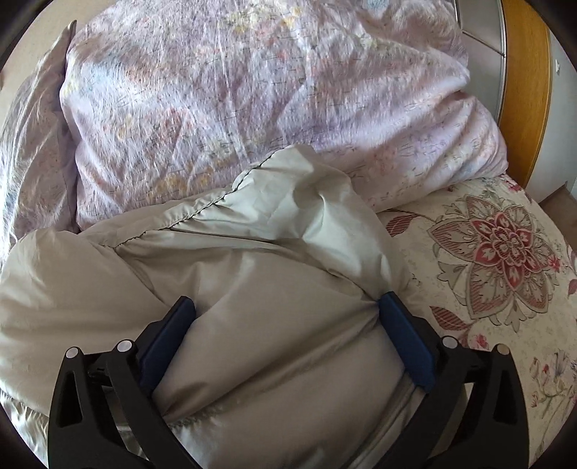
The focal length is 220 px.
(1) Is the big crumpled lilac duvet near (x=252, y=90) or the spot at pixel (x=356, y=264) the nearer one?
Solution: The spot at pixel (x=356, y=264).
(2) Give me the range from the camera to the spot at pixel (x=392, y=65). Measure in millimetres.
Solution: 127 millimetres.
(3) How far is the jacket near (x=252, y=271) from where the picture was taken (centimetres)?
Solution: 10.8 centimetres.
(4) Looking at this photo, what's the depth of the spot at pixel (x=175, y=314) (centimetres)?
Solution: 9.1 centimetres.
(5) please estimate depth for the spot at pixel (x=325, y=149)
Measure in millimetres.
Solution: 156 millimetres.
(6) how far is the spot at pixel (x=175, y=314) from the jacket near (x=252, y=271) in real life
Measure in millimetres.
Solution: 44 millimetres.
